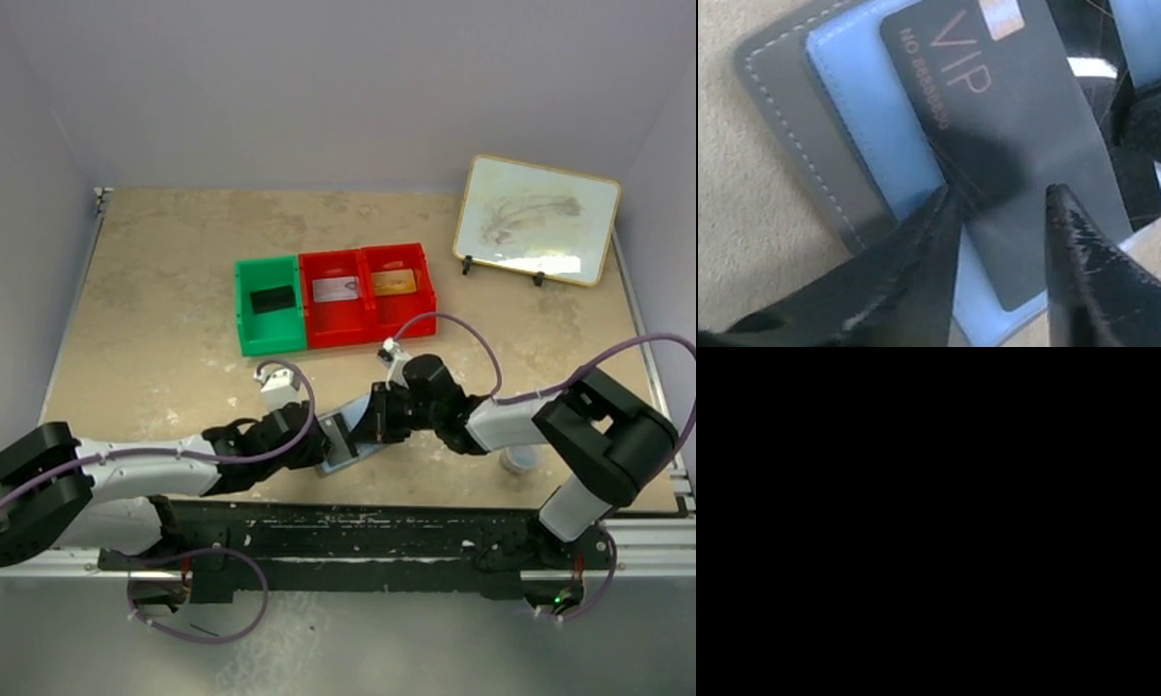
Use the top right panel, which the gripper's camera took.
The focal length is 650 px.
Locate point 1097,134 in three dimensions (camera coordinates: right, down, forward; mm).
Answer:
(42, -10, 159)

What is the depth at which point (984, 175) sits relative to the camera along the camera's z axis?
0.15 metres

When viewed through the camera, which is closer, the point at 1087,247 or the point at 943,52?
the point at 1087,247

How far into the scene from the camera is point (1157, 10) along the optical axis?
151mm

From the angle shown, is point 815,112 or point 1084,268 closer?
point 1084,268

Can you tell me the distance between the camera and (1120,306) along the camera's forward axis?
79mm

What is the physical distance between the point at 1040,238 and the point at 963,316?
2.7 centimetres

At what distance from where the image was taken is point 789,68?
0.14 meters

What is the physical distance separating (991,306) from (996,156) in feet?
0.13

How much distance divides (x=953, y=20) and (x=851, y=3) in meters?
0.02

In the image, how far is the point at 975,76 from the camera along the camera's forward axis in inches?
5.64

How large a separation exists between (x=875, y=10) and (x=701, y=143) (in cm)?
4.4

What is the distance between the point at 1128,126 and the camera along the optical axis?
157 mm

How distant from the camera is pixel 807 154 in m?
0.14

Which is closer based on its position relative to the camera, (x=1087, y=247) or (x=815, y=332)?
(x=815, y=332)

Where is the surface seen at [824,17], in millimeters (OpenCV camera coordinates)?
(-22, -33, 136)

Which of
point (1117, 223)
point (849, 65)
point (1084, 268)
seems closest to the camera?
point (1084, 268)

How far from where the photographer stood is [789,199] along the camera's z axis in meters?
0.15

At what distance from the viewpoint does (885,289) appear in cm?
9.0

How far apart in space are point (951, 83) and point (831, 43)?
0.089 feet

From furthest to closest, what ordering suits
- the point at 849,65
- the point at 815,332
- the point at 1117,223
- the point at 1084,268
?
the point at 1117,223, the point at 849,65, the point at 1084,268, the point at 815,332

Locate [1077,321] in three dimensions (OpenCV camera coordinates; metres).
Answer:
(0.017, 0.017, 0.076)

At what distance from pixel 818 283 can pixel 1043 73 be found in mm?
78
